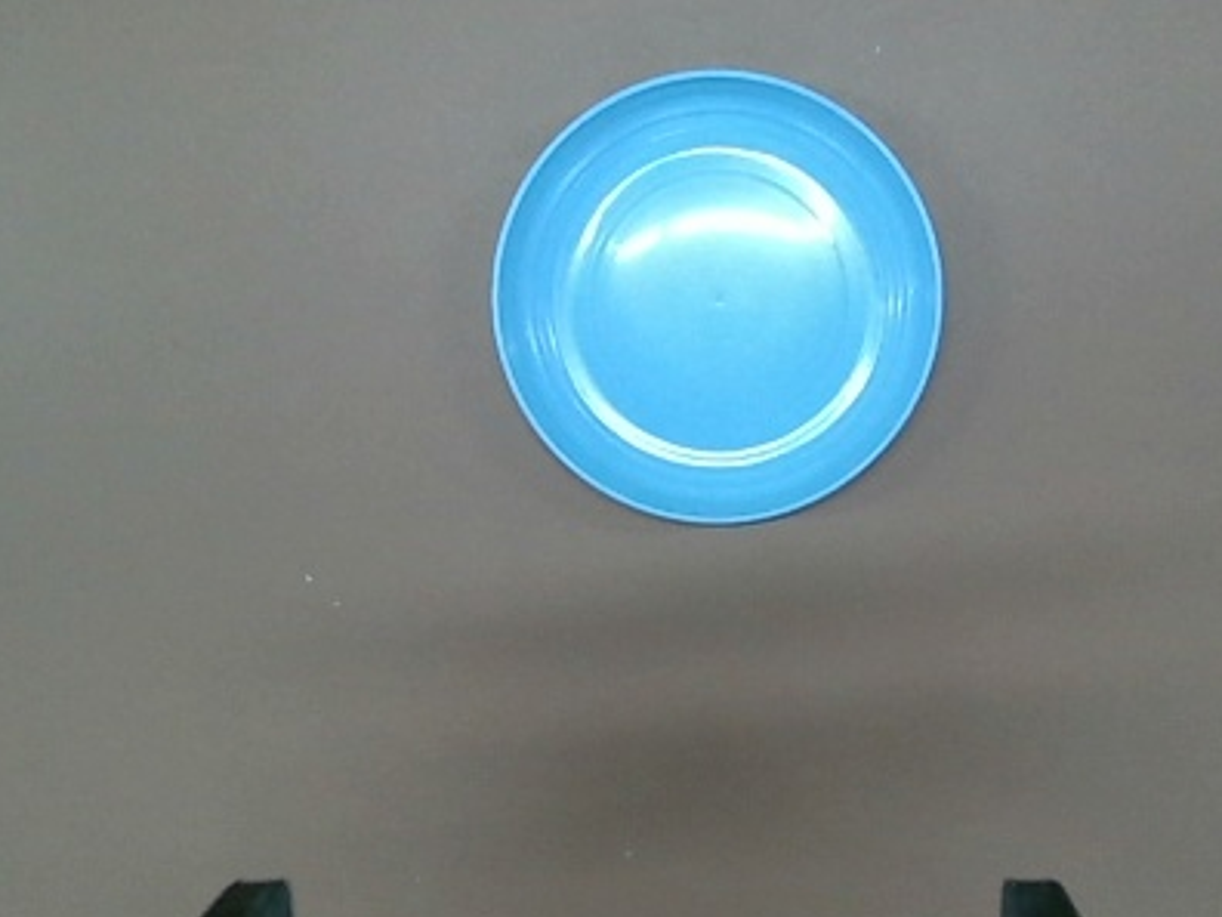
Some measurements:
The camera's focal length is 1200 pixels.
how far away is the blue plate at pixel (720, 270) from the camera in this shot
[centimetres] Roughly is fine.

Close to 54cm.

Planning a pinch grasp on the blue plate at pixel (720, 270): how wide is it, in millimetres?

I'd estimate 195mm.

